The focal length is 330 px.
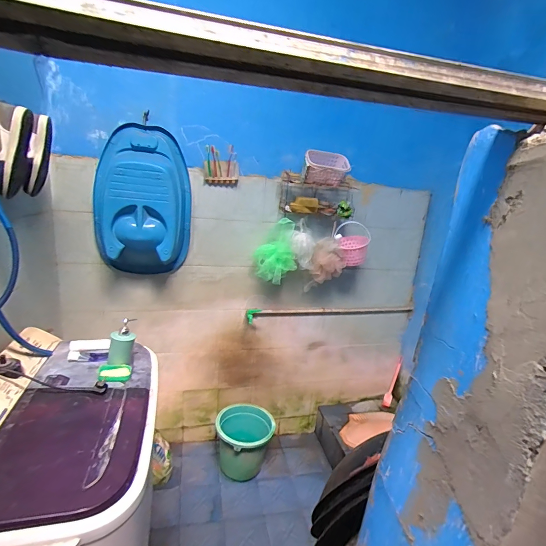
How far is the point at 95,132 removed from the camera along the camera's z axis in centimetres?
143.2

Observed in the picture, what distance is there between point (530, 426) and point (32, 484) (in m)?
0.964

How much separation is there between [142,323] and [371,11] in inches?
80.74

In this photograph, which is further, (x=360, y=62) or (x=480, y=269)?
(x=480, y=269)

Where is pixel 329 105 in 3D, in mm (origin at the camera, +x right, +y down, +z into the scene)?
(288, -851, 1677)

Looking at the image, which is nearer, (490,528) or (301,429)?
(490,528)

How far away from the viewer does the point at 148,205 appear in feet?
4.798

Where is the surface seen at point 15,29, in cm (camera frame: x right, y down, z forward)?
(-8.8, -8.3, 11.3)

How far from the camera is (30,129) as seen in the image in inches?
41.58

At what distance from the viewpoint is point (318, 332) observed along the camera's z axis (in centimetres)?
206.2

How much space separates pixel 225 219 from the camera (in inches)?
68.43

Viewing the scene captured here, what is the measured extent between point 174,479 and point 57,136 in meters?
1.797

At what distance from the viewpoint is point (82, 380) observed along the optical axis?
1.096m

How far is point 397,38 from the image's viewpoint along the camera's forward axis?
70.88 inches

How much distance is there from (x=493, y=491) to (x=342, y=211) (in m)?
1.647

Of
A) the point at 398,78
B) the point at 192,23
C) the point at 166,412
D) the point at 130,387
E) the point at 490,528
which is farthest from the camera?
the point at 166,412

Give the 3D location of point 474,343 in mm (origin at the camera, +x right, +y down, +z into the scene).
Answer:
(115, 40, 188)

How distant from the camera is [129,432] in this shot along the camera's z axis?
2.984ft

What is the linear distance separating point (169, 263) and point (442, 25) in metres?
1.841

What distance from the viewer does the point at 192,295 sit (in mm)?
1839

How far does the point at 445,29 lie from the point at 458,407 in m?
2.122

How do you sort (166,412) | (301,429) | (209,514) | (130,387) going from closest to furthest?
(130,387), (209,514), (166,412), (301,429)
